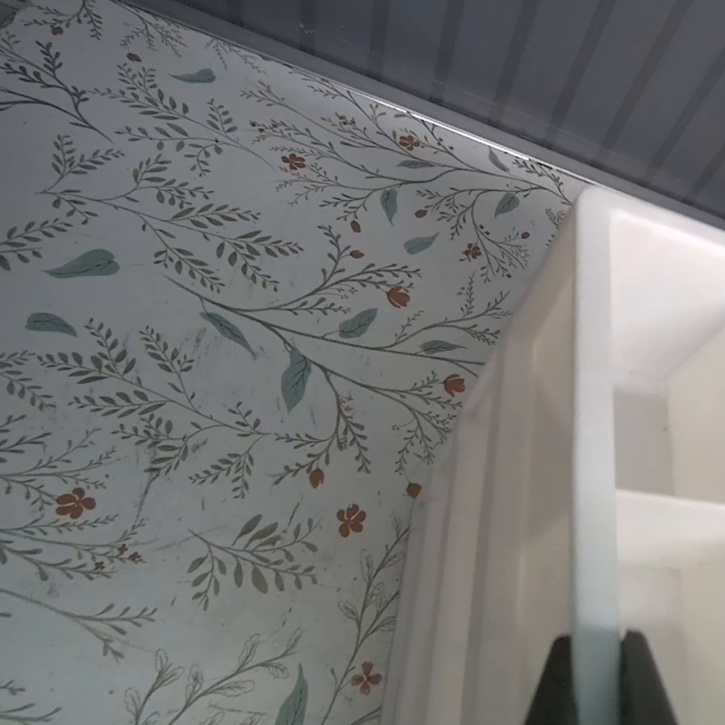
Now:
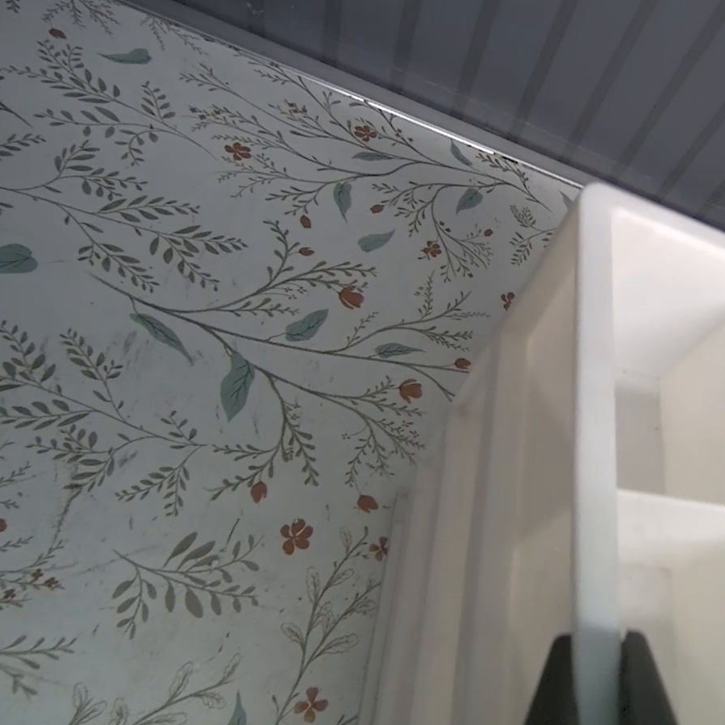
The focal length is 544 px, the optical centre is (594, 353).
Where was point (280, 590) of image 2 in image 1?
[336, 570]
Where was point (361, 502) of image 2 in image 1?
[410, 489]
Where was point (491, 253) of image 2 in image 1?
[528, 255]
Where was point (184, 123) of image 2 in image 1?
[245, 137]
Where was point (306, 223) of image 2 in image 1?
[356, 228]
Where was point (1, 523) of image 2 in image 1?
[91, 502]
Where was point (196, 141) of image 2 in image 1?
[256, 153]
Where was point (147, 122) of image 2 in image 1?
[213, 136]
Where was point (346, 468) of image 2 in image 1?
[395, 457]
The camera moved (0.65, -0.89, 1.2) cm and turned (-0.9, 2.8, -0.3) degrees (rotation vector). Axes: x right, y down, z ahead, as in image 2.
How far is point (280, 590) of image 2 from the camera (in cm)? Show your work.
Match in image 1: (336, 570)
Lens distortion: small, but non-square pixels can throw off triangulation
Depth by eye ≈ 29.1 cm
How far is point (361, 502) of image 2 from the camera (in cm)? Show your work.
Match in image 1: (410, 489)
Lens distortion: small, but non-square pixels can throw off triangulation
Depth by eye ≈ 32.7 cm
